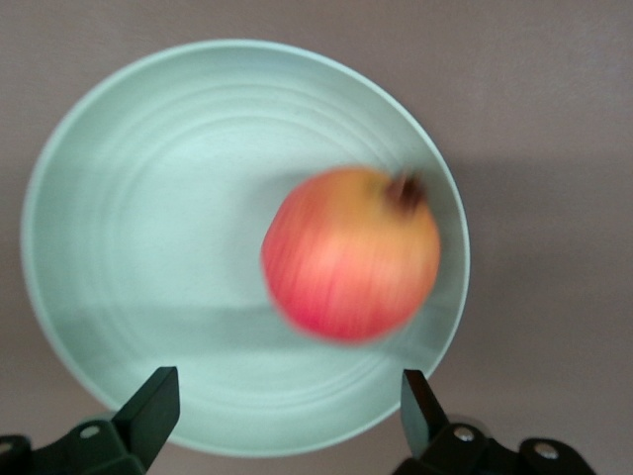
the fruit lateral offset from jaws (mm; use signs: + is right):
24
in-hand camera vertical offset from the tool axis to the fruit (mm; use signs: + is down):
-55
